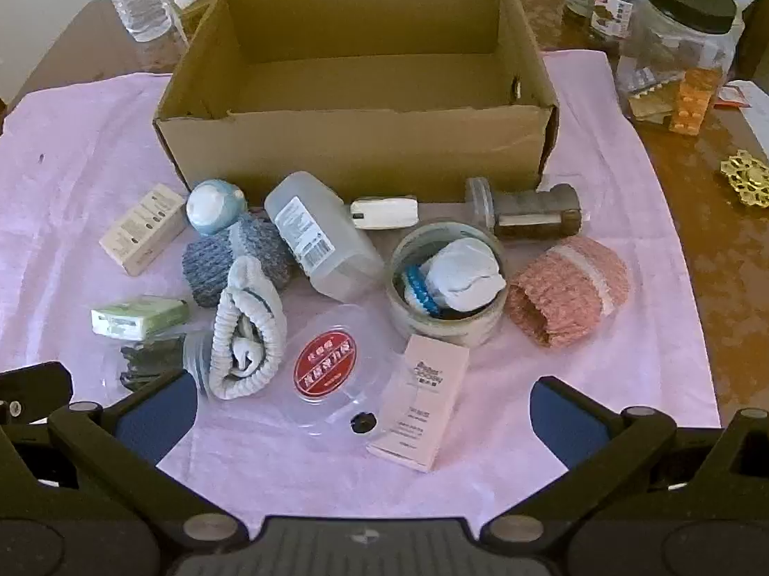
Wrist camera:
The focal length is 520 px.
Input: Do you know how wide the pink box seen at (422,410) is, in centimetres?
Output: About 4.1 centimetres.
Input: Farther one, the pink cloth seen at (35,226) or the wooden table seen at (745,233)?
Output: The pink cloth sits farther back.
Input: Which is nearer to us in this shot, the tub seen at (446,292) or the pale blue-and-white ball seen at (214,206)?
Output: I'd say the tub.
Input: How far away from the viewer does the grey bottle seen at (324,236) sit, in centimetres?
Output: Estimated at 33.1 centimetres.
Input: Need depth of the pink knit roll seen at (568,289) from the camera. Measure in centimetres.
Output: Maybe 32.3 centimetres.
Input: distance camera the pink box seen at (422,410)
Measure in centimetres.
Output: Approximately 29.5 centimetres.
